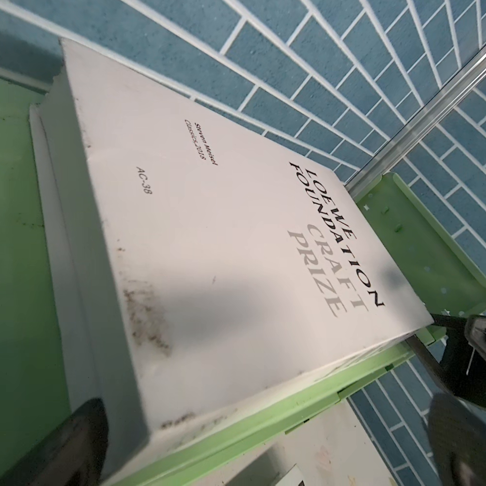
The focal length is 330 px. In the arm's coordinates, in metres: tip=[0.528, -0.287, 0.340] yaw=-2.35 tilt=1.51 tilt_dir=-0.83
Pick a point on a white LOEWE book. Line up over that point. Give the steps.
White LOEWE book: pixel (228, 281)
Where the gripper would land: (174, 479)
Gap right in the picture ≈ -0.012 m (measured parallel to the ground, though from here the point appears right of the landing spot)
Gap up in the picture ≈ 0.052 m
Picture right, in the arm's axes = (cos(yaw), sin(yaw)) = (cos(-2.35), sin(-2.35)) = (-0.703, -0.711)
Picture up, in the arm's axes = (-sin(yaw), cos(yaw)) = (0.711, -0.703)
Move = gap right * picture right + gap up * picture up = -0.012 * (-0.703, -0.711) + 0.052 * (0.711, -0.703) = (0.045, -0.028) m
Goal = tip + move = (0.528, -0.287) + (0.045, -0.028) = (0.573, -0.315) m
Length of the move = sqrt(0.045^2 + (-0.028)^2) = 0.053 m
Already lined up (within 0.02 m)? 0.053 >= 0.02, so no
